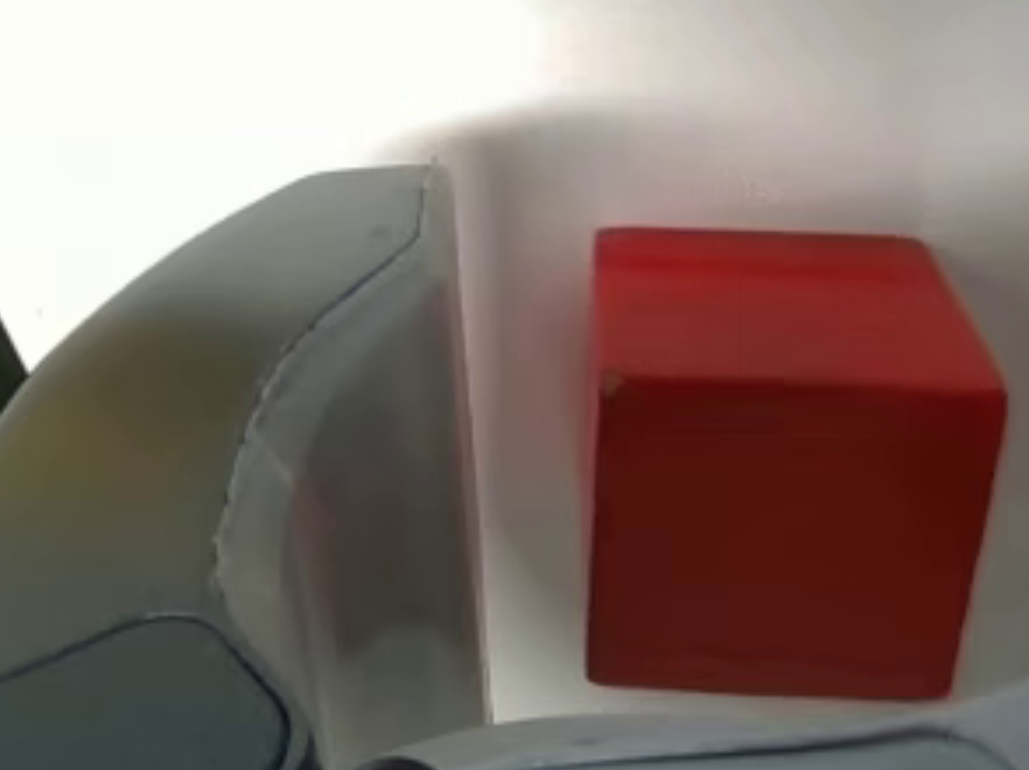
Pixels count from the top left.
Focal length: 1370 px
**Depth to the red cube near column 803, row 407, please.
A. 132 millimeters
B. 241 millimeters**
A

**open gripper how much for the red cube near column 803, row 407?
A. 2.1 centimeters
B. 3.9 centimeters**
B

